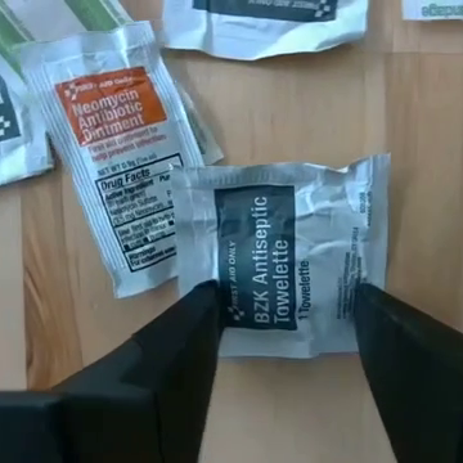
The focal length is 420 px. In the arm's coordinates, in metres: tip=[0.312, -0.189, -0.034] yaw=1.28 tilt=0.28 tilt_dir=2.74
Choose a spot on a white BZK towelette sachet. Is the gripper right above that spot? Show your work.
White BZK towelette sachet: at (279, 251)
Going straight down, the gripper lands at: (287, 307)
Gap right in the picture ≈ -0.004 m
Gap up in the picture ≈ 0.016 m
Picture right, in the arm's axes = (cos(yaw), sin(yaw)) = (cos(1.28), sin(1.28)) = (0.287, 0.958)
Picture up, in the arm's axes = (-sin(yaw), cos(yaw)) = (-0.958, 0.287)
Move = gap right × picture right + gap up × picture up = -0.004 × (0.287, 0.958) + 0.016 × (-0.958, 0.287) = (-0.016, 0.001) m
Goal = tip + move = (0.312, -0.189) + (-0.016, 0.001) = (0.296, -0.188) m
Distance to move = √((-0.016)² + 0.001²) = 0.016 m
Lined up (within 0.02 m)? 0.016 < 0.02, so yes
